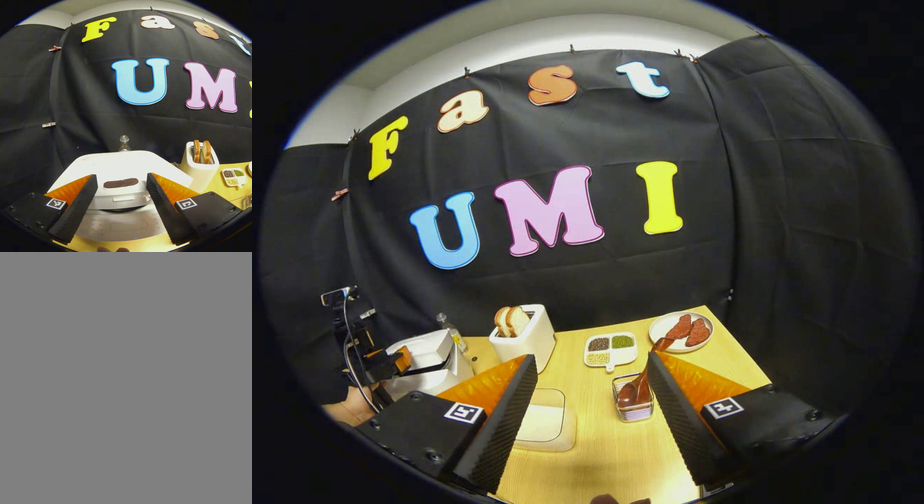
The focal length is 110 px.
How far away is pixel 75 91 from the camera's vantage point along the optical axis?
0.68m

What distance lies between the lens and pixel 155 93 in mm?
554

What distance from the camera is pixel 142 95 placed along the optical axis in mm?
575

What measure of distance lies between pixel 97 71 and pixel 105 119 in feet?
1.14

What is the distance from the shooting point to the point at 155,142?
62.4 cm

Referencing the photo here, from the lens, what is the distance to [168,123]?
580 mm

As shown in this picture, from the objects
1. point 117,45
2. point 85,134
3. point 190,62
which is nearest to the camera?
point 190,62

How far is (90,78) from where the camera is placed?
2.052ft

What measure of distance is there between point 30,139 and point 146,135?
774mm

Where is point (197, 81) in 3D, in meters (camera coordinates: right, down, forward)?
(0.383, -0.270, 0.460)

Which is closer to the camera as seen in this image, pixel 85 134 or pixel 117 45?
pixel 117 45

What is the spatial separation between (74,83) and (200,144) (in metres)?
0.82

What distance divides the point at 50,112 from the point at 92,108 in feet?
1.17

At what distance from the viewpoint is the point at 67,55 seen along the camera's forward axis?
616 millimetres

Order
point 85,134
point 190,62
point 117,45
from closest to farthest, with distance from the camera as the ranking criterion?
1. point 190,62
2. point 117,45
3. point 85,134

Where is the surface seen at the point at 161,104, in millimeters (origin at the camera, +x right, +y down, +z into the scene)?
(187, -131, 563)

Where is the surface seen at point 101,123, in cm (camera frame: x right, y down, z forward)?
(-15.3, -1.9, 68.2)

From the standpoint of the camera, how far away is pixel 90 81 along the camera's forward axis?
631mm

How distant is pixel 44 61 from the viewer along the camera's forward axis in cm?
55.1

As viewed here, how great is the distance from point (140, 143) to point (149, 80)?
408 mm

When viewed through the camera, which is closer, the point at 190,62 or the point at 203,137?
the point at 190,62

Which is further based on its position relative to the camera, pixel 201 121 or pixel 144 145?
pixel 144 145

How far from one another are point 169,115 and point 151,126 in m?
0.12
